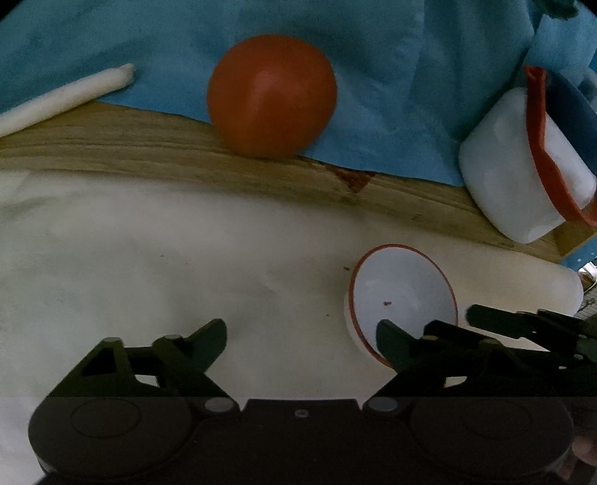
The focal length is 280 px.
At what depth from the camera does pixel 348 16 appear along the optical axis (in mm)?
112

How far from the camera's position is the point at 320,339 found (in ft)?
0.574

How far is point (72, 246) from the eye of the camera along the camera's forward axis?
150 mm

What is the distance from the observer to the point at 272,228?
19.8cm

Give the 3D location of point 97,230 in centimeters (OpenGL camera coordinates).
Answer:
(-14.8, 1.8, -16.0)

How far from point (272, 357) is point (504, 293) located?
22.2cm

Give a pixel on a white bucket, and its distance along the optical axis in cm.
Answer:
(522,164), 13.6 cm

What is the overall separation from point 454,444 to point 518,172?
181mm

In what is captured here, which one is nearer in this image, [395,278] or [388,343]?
[388,343]

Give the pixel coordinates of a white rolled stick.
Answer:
(63, 99)

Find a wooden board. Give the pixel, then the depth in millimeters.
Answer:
(149, 149), 136 millimeters

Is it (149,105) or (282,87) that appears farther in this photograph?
(149,105)

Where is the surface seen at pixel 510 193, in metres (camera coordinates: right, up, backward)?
(0.148, 0.045, -0.157)

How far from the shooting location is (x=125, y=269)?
158mm

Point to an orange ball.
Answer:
(271, 95)

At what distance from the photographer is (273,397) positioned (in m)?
0.150

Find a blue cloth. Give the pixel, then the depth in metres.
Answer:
[373, 93], 0.168 metres

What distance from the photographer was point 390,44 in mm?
130

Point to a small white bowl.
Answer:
(401,295)

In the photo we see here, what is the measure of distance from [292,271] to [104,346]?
0.133 meters

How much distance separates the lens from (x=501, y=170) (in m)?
0.156

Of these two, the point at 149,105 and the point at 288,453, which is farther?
the point at 149,105

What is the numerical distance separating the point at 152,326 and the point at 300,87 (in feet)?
0.510
